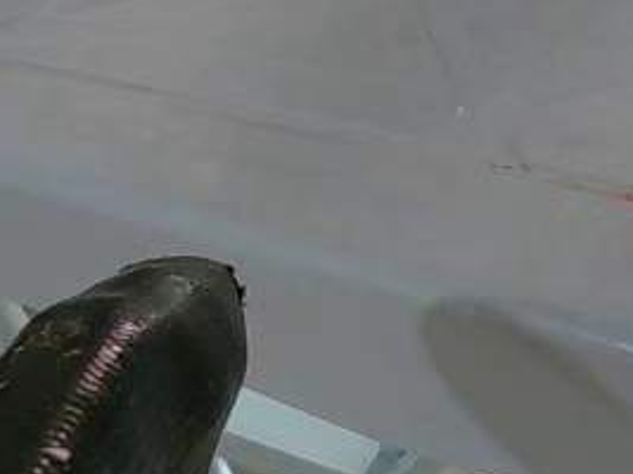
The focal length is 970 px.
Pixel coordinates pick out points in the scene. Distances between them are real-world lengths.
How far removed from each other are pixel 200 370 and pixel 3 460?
2.8 centimetres

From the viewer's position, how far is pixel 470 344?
15.1 cm

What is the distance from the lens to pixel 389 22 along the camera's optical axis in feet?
0.760

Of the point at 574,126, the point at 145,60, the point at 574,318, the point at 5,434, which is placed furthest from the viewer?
the point at 145,60

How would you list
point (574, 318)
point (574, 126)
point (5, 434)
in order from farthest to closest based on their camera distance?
point (574, 126) > point (574, 318) > point (5, 434)

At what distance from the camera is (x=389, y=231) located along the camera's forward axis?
0.166 m

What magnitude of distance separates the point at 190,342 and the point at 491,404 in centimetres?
7.7

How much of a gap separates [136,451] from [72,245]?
13.5cm

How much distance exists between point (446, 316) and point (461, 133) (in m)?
0.047

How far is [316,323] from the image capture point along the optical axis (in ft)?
0.557

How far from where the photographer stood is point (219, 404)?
0.101 m

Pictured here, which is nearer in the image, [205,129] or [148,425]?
[148,425]

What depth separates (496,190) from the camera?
169 millimetres

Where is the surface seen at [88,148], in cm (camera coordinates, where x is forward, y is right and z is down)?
(21.0, -4.6, -1.8)

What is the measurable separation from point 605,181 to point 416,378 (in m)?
0.047

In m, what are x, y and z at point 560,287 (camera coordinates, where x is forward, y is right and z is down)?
(0.146, 0.037, 0.008)

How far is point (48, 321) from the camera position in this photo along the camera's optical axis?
0.085 meters

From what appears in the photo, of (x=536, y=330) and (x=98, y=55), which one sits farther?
(x=98, y=55)

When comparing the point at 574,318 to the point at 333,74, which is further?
the point at 333,74

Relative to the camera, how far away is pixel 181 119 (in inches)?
8.39

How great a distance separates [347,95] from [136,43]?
69 mm

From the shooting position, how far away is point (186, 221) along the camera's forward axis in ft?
0.599

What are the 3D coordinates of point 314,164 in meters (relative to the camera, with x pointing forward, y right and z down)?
(0.187, 0.000, -0.014)
